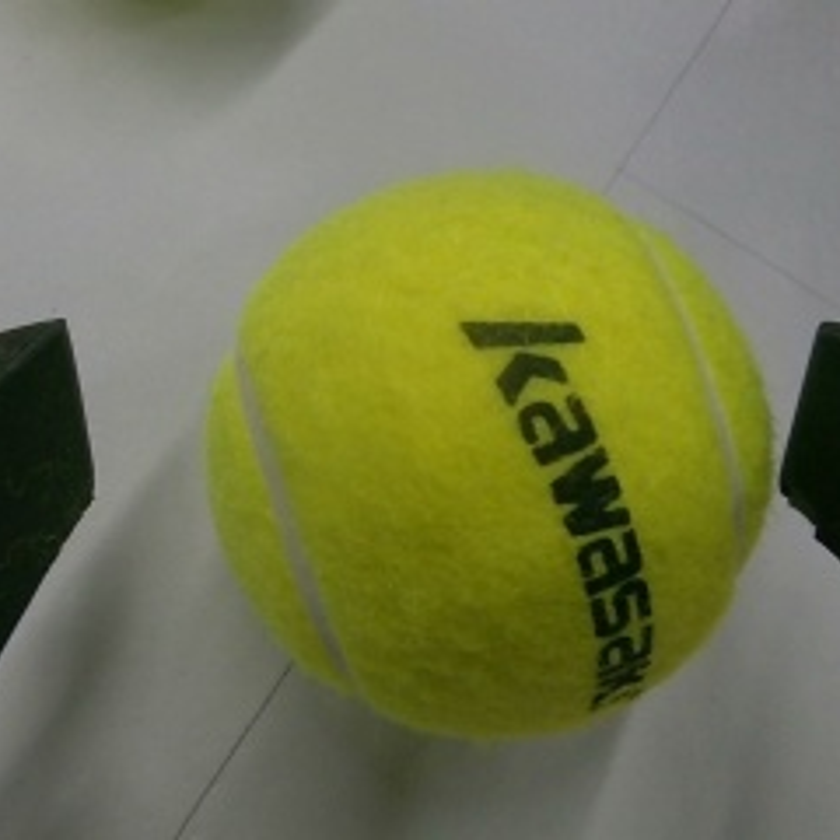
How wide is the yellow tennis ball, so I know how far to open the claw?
~54 millimeters
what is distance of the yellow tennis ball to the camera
~63 millimeters
